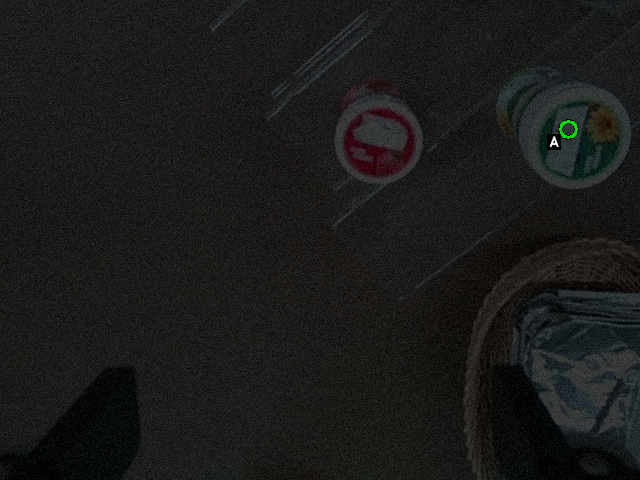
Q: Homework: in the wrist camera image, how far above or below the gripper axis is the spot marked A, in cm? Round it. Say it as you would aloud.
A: up: five centimetres
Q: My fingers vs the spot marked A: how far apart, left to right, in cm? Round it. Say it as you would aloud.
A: right: twelve centimetres
